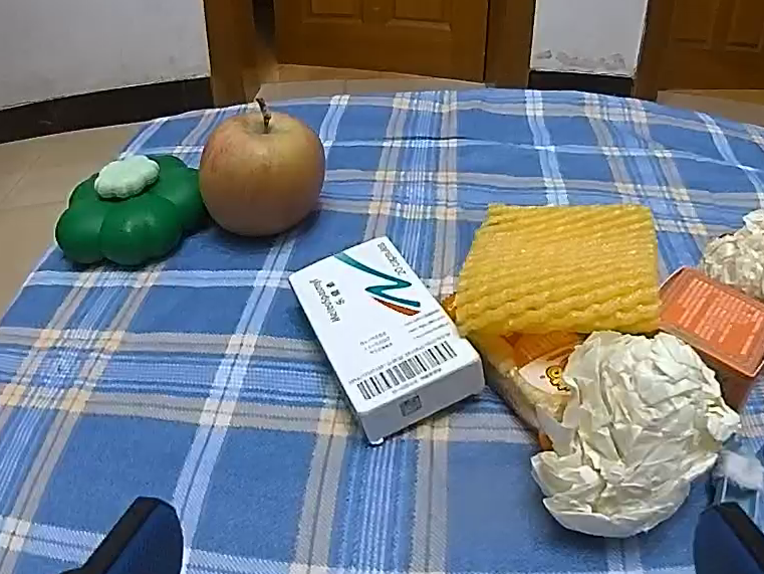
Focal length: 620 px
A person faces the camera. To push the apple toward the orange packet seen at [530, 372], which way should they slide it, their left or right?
Left
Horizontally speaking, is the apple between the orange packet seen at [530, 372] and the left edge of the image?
Yes
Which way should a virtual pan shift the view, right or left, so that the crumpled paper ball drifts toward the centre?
Right
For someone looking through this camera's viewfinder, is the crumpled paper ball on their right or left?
Right
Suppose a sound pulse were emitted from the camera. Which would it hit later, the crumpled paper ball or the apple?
The apple
